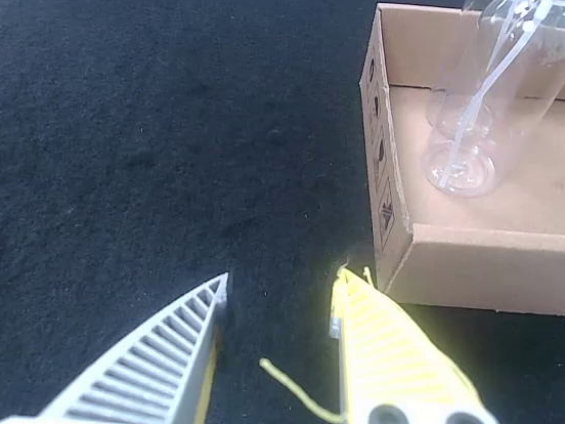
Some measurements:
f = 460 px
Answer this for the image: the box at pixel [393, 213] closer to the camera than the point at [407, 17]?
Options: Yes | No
Yes
